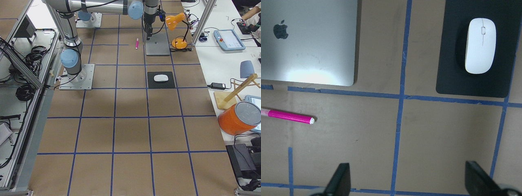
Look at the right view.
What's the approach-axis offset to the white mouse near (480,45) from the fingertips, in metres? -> Roughly 0.238 m ahead of the tips.
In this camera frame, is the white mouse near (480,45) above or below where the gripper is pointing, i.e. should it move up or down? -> Up, in the camera frame.
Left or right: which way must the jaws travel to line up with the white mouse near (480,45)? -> Right!
